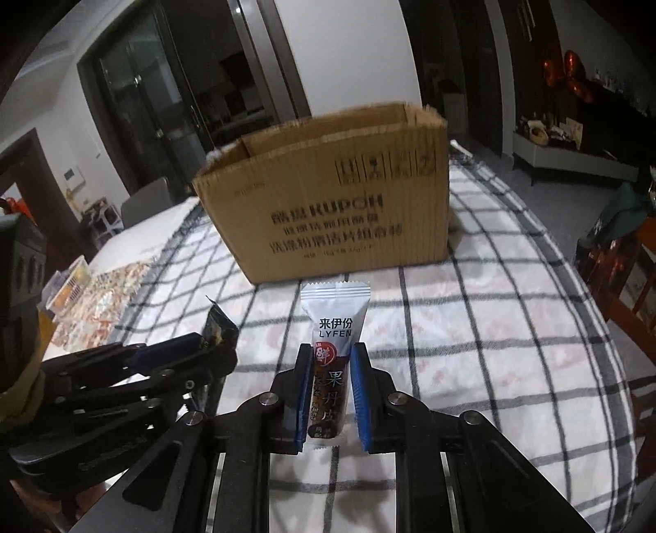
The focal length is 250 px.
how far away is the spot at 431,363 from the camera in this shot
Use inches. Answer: 7.3
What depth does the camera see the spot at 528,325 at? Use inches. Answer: 6.9
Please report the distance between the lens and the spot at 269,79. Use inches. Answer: 43.6
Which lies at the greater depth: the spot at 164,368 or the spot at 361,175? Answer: spot at 361,175
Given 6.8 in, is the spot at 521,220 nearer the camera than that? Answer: No
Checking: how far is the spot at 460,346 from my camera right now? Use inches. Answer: 7.4
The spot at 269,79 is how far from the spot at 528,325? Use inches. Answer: 64.9
